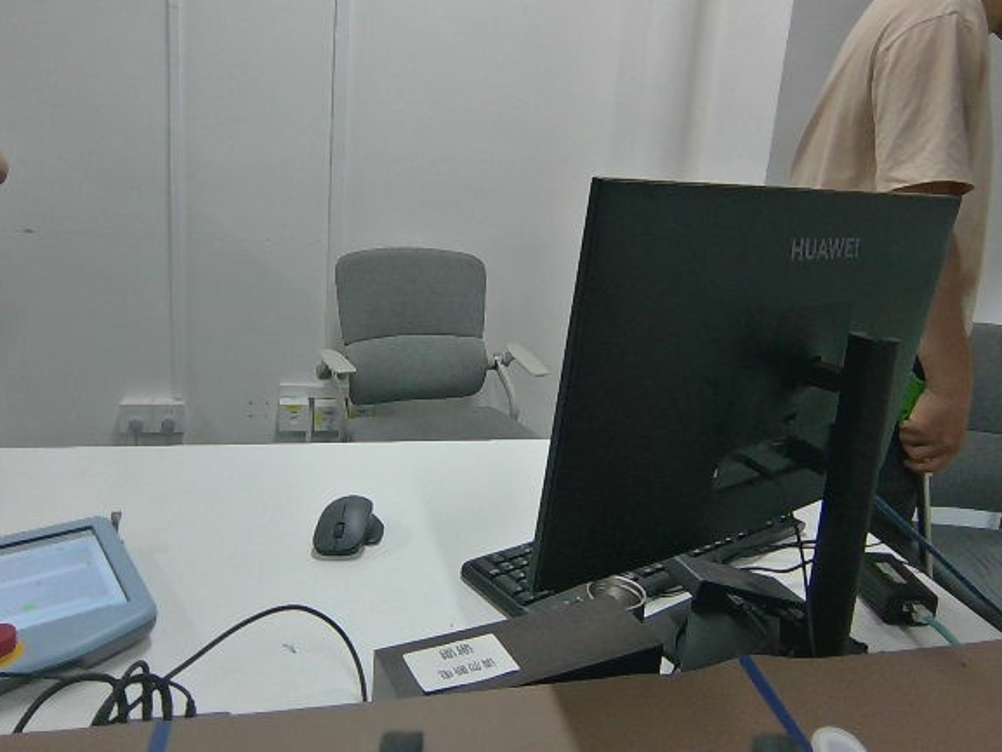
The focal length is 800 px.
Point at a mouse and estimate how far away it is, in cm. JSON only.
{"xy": [348, 527], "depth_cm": 90.4}
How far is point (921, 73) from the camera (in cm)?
113.5
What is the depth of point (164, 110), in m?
2.15
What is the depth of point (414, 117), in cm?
230.6
